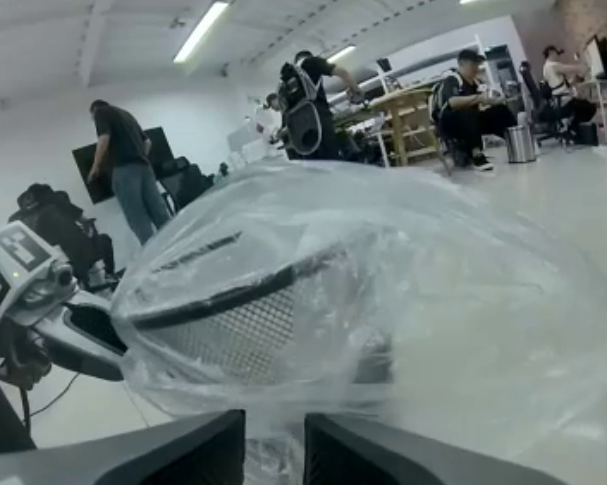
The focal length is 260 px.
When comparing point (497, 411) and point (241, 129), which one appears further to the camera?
point (241, 129)

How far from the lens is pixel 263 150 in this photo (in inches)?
138.68

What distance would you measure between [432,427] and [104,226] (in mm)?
3758

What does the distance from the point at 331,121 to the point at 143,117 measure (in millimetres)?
2912

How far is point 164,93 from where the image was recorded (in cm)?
365.5

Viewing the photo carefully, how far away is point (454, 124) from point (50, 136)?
4546mm

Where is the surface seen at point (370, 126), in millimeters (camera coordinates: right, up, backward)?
(1266, 2194, -4821)

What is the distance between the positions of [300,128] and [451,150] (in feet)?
5.327

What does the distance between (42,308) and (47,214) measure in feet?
7.494

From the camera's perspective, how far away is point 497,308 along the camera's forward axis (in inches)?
16.47

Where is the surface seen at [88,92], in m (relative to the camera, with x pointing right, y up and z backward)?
(-2.881, 2.272, -2.784)

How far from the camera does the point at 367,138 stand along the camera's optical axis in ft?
15.396

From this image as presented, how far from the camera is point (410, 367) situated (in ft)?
1.183

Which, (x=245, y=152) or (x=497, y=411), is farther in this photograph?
(x=245, y=152)

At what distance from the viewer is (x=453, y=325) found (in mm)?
417

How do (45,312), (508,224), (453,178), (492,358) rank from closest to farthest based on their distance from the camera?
1. (45,312)
2. (492,358)
3. (508,224)
4. (453,178)

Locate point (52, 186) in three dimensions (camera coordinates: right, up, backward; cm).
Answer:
(-300.3, 83.8, -237.6)

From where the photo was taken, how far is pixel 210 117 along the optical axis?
4.255 metres

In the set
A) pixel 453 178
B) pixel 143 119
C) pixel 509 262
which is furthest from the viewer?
pixel 143 119

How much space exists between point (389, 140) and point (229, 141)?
2.972m

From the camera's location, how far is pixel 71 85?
8.539ft

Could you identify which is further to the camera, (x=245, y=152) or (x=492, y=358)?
(x=245, y=152)

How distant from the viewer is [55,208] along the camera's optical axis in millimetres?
1629
